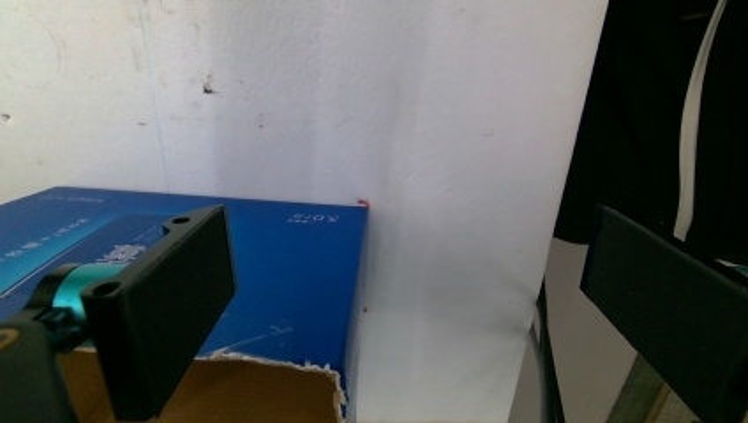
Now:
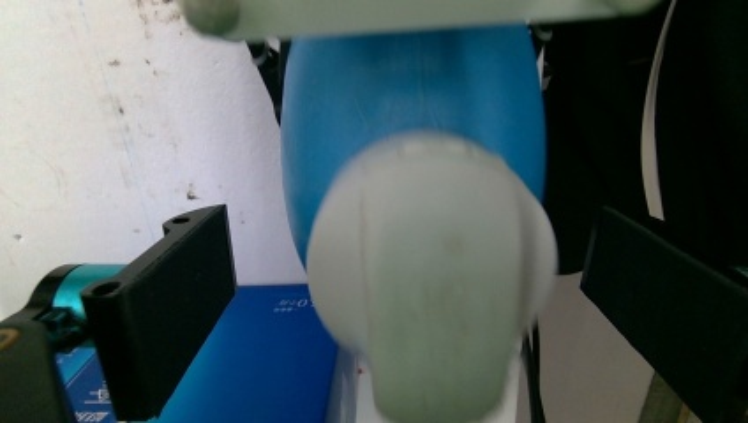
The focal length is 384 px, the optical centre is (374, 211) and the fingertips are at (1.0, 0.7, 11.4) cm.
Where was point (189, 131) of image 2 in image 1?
[215, 12]
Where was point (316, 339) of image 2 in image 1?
[336, 247]
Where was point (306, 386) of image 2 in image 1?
[327, 285]
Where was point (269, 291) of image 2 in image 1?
[282, 206]
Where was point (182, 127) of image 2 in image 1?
[208, 7]
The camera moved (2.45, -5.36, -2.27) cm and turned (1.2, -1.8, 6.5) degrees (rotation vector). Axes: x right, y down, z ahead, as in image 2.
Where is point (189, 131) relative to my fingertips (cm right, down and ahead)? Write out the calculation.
In image 1: (215, 12)
Lens distortion: small
With the camera's turn undone = (215, 12) rotated by (-1.2, 1.8, -6.5) degrees = (210, 43)
Shift in y = 43 - 131 = -88 px
Pixels from centre = 43 - 211 = -168 px
Depth = (focal length · move down - pixels from centre · move ahead) / shift = (384 · (-5.36) - (-168) · (-2.27)) / (-88) = (-2058.24 - 381.36) / (-88) = -2439.6 / (-88) = 27.7 cm
Right of the camera = (x - centre x) · depth / focal length = (189 - 374) · 27.7 / 384 = -13.3 cm
Down from the camera = (y - centre y) · depth / focal length = (131 - 211) · 27.7 / 384 = -5.8 cm
Offset = (right, down, depth) - fingertips = (-13.3, -5.8, 27.7) - (1.0, 0.7, 11.4) = (-14.3, -6.5, 16.3) cm
Would the fingertips close on that exact spot? no
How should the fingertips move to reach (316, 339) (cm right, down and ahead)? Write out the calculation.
In image 1: (336, 247)
Lens distortion: small
With the camera's turn undone = (336, 247) rotated by (-1.2, 1.8, -6.5) degrees = (353, 258)
Shift in y = 258 - 339 = -81 px
Pixels from centre = 258 - 211 = 47 px
Depth = (focal length · move down - pixels from centre · move ahead) / shift = (384 · (-5.36) - 47 · (-2.27)) / (-81) = (-2058.24 - (-106.69)) / (-81) = -1951.55 / (-81) = 24.1 cm
Right of the camera = (x - centre x) · depth / focal length = (316 - 374) · 24.1 / 384 = -3.6 cm
Down from the camera = (y - centre y) · depth / focal length = (339 - 211) · 24.1 / 384 = 8.0 cm
Offset = (right, down, depth) - fingertips = (-3.6, 8.0, 24.1) - (1.0, 0.7, 11.4) = (-4.6, 7.3, 12.7) cm
Would the fingertips close on that exact spot? no
